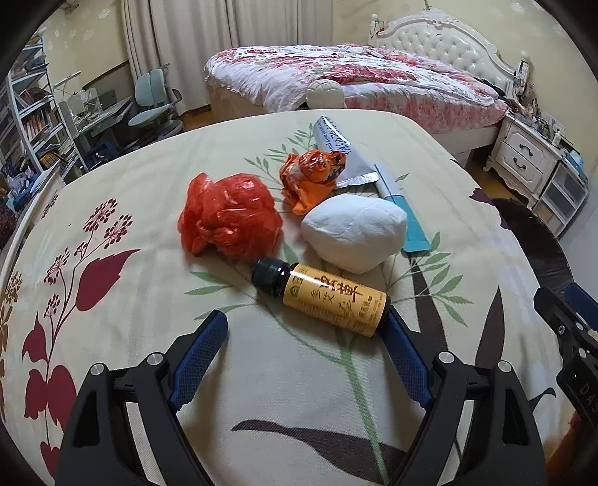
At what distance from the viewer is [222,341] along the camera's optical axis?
0.356 feet

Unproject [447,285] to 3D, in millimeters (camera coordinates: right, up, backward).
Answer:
(98, -23, -129)

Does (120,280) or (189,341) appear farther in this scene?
(120,280)

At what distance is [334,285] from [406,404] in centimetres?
7.5

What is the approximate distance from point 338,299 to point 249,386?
0.06 m

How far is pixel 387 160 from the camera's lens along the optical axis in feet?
0.70

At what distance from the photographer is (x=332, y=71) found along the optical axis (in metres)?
0.52

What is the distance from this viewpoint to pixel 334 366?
10.5 centimetres

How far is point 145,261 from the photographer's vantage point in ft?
0.49

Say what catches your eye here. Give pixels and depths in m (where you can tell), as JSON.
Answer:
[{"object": "red plastic bag", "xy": [230, 219], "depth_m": 0.118}, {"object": "teal tube", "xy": [409, 221]}, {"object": "orange wrapper", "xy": [312, 178], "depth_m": 0.144}, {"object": "tabletop", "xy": [150, 209], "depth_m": 0.185}, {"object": "small yellow-labelled bottle", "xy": [324, 298], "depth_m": 0.107}, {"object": "white paper wad", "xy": [355, 232], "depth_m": 0.114}]

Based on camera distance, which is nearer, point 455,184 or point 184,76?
point 455,184

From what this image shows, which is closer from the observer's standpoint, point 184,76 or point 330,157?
point 330,157

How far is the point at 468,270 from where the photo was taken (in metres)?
0.14

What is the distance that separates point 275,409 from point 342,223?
100 mm

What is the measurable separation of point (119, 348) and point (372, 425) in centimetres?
15.8

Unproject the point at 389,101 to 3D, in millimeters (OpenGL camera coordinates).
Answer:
(274, 462, -559)

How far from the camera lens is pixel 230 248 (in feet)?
0.41

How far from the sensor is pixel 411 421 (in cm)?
8.3
